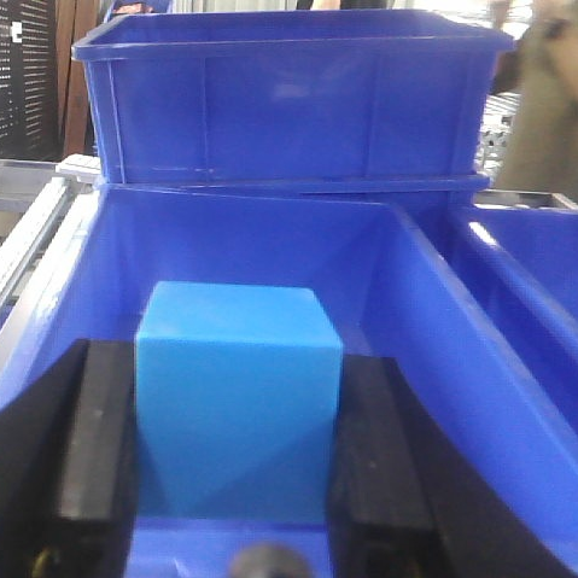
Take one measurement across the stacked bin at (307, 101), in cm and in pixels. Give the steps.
True size ≈ 43.5 cm
Edges: (89, 100), (484, 103)
Apparent size = √((484 - 89)² + (103 - 100)²) = 395 px
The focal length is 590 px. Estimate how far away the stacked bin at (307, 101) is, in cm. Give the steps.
Distance from the camera = focal length · true size / apparent size = 590 · 43.5 / 395 = 65.0 cm
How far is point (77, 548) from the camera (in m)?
0.079
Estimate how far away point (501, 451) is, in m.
0.412
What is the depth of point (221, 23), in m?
0.888
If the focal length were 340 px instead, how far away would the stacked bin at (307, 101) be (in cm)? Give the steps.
Distance from the camera = focal length · true size / apparent size = 340 · 43.5 / 395 = 37.4 cm
